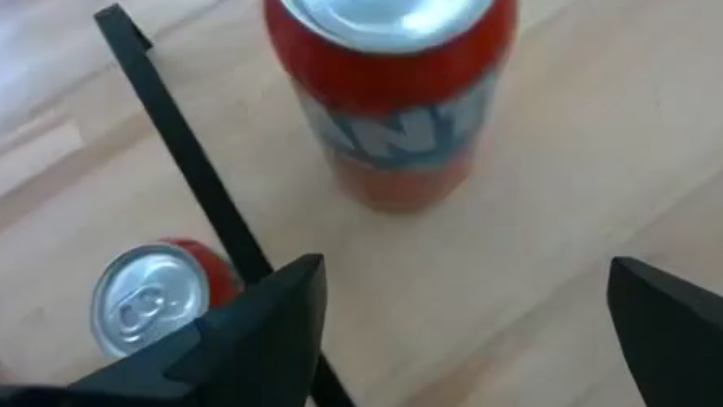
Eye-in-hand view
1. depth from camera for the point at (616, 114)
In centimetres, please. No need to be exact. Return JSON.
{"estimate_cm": 23}
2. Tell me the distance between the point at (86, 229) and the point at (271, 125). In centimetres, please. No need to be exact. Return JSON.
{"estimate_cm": 22}
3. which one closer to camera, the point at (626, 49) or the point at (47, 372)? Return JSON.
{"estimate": "point at (626, 49)"}
